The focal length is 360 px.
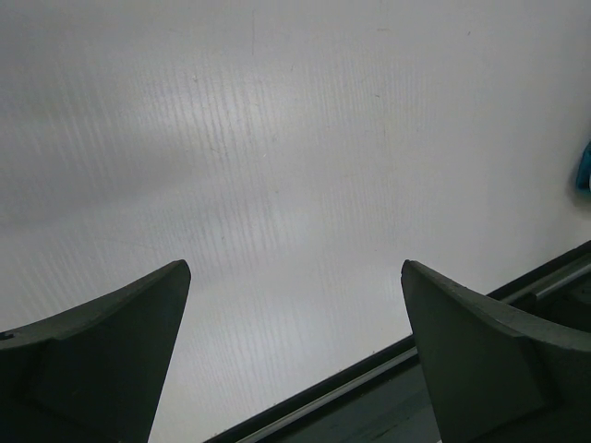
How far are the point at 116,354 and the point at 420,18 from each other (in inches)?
11.02

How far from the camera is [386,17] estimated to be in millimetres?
240

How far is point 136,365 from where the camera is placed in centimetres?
10.2

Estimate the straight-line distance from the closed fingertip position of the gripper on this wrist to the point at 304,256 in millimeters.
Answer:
118

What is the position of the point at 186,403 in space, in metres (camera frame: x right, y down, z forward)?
(-0.076, 0.124, 0.260)

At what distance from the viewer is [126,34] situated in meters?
0.180

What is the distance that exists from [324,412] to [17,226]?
0.280 metres

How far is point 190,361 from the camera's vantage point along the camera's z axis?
0.251 m

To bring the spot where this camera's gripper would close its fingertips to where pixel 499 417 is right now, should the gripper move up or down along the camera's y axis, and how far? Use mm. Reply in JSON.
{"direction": "down", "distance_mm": 23}

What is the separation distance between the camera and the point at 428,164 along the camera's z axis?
0.968 feet

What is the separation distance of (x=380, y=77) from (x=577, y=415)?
24.0cm

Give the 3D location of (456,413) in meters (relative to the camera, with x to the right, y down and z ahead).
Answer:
(0.046, 0.049, 0.098)

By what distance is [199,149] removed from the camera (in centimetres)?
21.3

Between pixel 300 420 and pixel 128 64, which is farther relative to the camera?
pixel 300 420

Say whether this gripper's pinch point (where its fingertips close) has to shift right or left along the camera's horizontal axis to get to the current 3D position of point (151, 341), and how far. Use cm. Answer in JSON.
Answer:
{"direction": "left", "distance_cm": 4.2}

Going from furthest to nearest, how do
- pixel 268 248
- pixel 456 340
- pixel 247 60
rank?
pixel 268 248
pixel 247 60
pixel 456 340

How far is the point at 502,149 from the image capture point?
13.03 inches

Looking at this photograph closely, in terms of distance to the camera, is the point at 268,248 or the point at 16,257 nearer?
the point at 16,257

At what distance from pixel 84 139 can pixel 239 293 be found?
0.133 meters

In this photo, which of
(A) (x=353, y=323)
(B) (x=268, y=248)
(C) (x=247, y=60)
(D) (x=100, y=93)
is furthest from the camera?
(A) (x=353, y=323)

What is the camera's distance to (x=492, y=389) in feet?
0.260

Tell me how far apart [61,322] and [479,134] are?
0.334 meters

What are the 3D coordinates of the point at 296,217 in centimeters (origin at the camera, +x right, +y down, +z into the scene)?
(0.4, -1.1, 25.4)

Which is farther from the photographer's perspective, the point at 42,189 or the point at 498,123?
the point at 498,123

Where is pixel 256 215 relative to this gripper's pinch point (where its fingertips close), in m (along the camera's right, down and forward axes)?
(-0.022, -0.028, 0.091)

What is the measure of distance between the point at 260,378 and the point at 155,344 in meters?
0.186

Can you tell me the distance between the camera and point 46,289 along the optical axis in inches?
7.82
